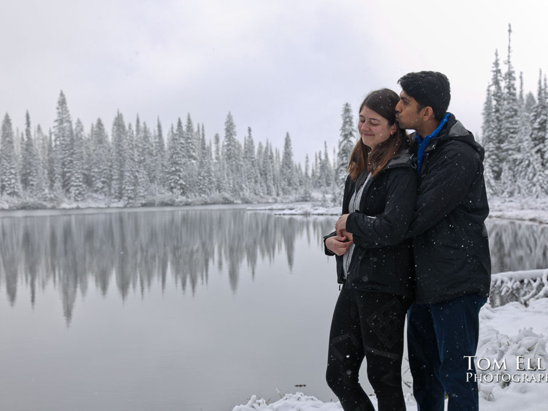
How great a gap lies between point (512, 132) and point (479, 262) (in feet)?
139

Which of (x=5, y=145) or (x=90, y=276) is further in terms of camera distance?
(x=5, y=145)

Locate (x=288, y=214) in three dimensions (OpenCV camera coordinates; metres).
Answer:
(1.44, 0.83, 41.41)

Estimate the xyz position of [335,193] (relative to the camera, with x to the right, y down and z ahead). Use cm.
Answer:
(677, -128, 4712)

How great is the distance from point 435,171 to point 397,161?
8.0 inches

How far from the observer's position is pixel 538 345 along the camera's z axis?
4087mm

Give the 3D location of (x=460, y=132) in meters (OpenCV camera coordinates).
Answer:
(1.00, -0.39, 2.29)

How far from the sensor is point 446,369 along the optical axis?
231cm

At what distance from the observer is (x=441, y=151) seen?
2270 millimetres

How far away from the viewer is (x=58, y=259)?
15.1 meters

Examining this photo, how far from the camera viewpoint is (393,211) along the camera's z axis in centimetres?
220

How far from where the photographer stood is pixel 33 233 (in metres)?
23.7

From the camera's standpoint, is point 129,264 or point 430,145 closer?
point 430,145

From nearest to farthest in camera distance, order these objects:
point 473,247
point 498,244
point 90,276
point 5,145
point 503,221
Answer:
point 473,247 < point 90,276 < point 498,244 < point 503,221 < point 5,145

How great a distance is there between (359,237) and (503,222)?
25.7 m

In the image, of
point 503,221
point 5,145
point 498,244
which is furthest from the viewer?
point 5,145

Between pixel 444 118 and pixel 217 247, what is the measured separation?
51.4 feet

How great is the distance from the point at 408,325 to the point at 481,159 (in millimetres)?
1114

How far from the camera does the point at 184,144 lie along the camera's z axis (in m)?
72.9

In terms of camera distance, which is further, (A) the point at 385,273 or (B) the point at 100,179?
(B) the point at 100,179

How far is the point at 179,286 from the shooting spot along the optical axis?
1093 cm

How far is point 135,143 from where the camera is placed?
78.1m

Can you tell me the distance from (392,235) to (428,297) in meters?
0.40
